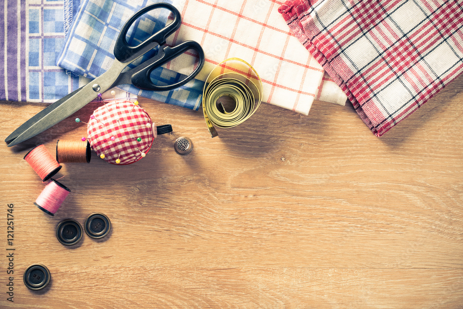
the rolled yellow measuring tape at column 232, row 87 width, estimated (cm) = 5.6
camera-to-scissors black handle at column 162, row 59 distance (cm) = 35.0
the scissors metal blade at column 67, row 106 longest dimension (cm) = 13.1
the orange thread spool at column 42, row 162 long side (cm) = 3.2
